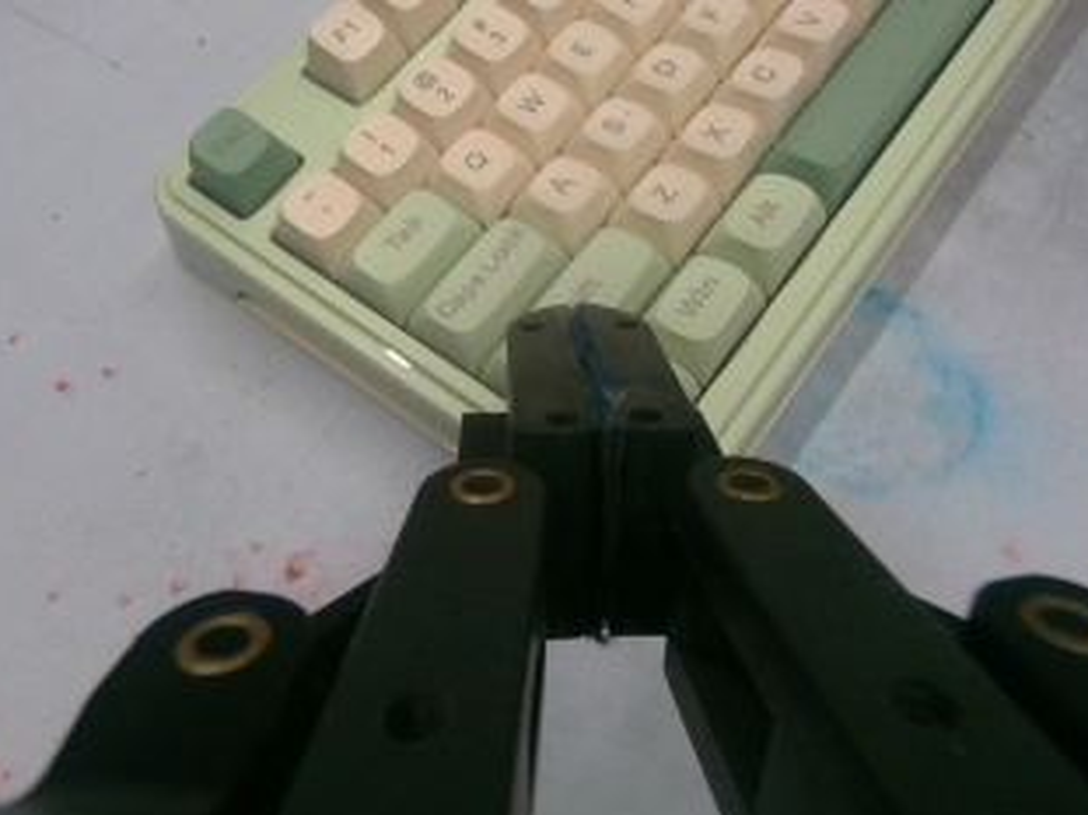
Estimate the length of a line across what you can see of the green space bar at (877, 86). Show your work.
True span ≈ 1.7 cm
Edges: (843, 60), (907, 109)
Span in the image = sqrt((907 - 843)^2 + (109 - 60)^2) = 81 px
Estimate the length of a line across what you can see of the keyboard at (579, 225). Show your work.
True span ≈ 16.0 cm
Edges: (166, 225), (904, 225)
Span in the image = 904 - 166 = 738 px
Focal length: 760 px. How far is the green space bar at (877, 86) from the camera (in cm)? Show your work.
Depth = focal length * true span / span in the image = 760 * 1.7 / 81 = 16.0 cm
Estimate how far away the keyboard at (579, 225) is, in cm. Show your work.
Depth = focal length * true span / span in the image = 760 * 16.0 / 738 = 16.5 cm
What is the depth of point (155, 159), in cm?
21.7
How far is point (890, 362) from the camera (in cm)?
16.3
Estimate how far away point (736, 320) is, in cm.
14.2
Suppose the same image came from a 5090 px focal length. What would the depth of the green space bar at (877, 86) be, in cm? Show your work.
Depth = focal length * true span / span in the image = 5090 * 1.7 / 81 = 106.8 cm
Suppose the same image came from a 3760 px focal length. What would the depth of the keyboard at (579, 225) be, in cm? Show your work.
Depth = focal length * true span / span in the image = 3760 * 16.0 / 738 = 81.5 cm
